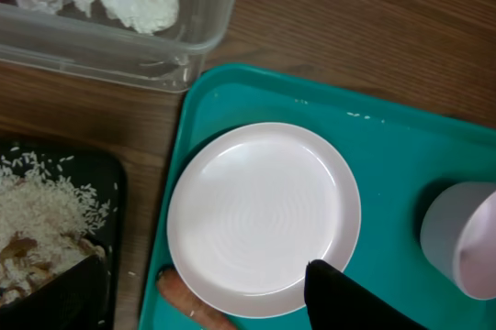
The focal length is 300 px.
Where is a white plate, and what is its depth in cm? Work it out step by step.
Location: (264, 210)
Edge pixels: (188, 286), (336, 151)
Apparent size = √((336 − 188)² + (286 − 151)²) = 200 px
True size ≈ 18.7 cm
Distance from the camera = focal length × true size ÷ apparent size = 300 × 18.7 ÷ 200 = 28.1 cm
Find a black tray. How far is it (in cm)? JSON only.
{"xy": [95, 169], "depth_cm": 26.4}
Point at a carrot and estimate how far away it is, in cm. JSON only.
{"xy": [176, 293], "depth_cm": 26.7}
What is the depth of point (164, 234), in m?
0.279
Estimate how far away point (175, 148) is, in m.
0.262
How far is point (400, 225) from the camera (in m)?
0.323
